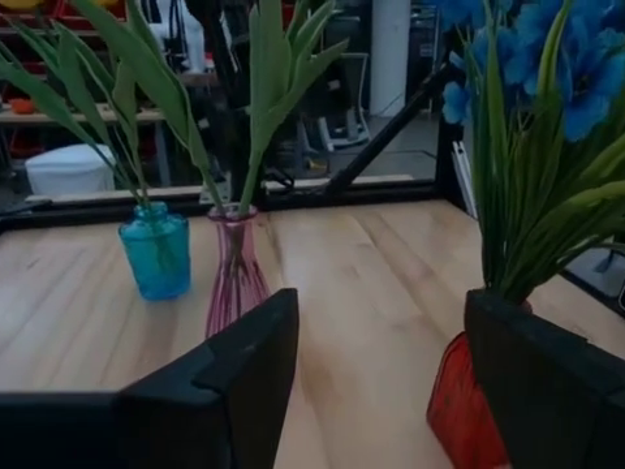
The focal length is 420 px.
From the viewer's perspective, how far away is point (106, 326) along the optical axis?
1.416 ft

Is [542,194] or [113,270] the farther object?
[113,270]

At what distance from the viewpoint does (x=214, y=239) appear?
24.75 inches

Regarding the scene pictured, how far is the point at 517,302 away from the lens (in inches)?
8.81

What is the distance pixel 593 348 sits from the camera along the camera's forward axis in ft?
0.226

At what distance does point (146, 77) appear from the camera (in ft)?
0.780

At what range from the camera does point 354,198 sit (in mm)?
756

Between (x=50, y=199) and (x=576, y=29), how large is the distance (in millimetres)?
793

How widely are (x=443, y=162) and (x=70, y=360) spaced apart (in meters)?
0.637

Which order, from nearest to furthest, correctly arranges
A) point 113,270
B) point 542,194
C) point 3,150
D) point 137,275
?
point 542,194 → point 137,275 → point 113,270 → point 3,150

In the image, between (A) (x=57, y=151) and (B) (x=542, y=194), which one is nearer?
(B) (x=542, y=194)

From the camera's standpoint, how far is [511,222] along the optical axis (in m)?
0.211

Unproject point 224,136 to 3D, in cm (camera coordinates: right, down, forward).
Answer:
(-9.5, -10.8, 47.4)

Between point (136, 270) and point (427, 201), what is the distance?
51.7 centimetres

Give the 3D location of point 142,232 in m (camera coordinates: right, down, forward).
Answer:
(-0.173, -0.002, 0.449)

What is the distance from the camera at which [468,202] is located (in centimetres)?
71.0

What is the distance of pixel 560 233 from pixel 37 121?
2861mm

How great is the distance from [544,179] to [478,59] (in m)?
0.077

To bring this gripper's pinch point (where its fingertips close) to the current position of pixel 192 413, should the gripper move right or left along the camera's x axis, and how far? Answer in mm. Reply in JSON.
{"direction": "left", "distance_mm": 34}

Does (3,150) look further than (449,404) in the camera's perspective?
Yes

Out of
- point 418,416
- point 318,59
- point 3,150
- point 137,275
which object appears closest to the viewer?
point 318,59

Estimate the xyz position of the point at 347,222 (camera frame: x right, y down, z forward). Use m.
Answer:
(0.057, -0.020, 0.681)

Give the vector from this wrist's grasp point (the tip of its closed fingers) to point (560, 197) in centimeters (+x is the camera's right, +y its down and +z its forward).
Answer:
(9.6, -3.7, 7.9)

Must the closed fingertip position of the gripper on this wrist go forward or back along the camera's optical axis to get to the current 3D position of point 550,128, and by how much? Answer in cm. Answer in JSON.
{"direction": "forward", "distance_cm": 6.8}

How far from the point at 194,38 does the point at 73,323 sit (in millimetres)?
2337

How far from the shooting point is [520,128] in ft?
0.647

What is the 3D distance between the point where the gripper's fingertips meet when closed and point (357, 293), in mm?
371
